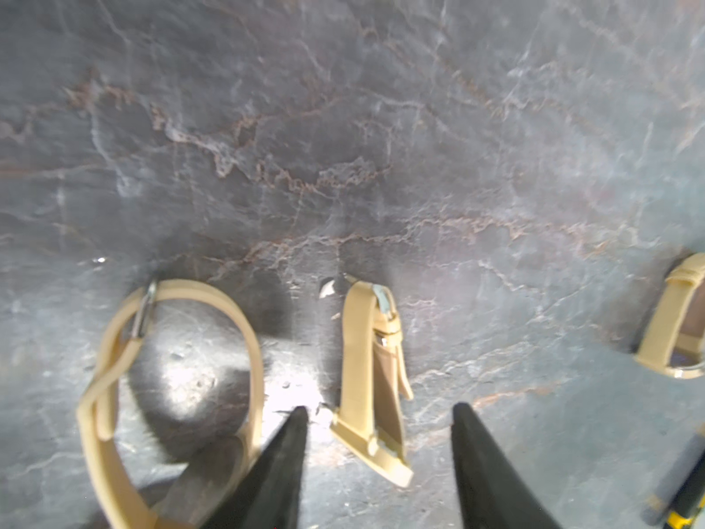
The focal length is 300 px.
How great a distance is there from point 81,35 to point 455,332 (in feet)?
0.52

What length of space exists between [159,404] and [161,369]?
1.3 cm

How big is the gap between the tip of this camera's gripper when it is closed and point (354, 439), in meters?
0.02

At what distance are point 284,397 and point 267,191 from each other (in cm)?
7.7

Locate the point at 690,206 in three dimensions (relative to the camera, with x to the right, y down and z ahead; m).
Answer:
(0.230, -0.037, 0.179)

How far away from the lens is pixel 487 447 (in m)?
0.07

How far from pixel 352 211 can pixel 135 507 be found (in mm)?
109

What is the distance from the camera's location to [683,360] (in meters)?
0.18

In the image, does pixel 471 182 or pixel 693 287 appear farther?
pixel 693 287

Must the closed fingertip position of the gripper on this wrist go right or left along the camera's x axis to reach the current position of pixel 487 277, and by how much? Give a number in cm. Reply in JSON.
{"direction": "right", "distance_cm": 5.8}

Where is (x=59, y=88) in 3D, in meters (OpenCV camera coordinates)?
(-0.072, -0.041, 0.079)

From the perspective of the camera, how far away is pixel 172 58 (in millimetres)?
83

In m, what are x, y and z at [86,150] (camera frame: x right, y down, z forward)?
(-0.070, -0.028, 0.084)

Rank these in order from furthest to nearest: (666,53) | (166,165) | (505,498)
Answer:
1. (666,53)
2. (166,165)
3. (505,498)

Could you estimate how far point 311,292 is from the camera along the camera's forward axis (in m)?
0.11

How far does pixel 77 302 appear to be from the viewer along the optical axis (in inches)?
3.67

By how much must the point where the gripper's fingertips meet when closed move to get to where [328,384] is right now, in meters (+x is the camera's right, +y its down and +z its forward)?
(-0.019, -0.001, 0.032)

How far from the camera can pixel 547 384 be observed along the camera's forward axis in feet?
0.59

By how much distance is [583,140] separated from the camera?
0.13 metres

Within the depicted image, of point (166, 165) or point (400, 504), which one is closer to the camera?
point (166, 165)

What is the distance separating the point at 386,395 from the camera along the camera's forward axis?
12.2 centimetres

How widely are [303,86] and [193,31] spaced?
0.100 feet

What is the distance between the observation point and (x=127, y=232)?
92mm

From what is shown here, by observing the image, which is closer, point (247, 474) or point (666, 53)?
point (247, 474)

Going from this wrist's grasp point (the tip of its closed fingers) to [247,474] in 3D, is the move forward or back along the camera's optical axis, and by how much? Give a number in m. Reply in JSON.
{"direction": "back", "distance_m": 0.025}

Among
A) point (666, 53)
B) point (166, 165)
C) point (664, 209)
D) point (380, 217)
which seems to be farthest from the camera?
point (664, 209)

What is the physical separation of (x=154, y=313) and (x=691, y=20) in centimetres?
27.5
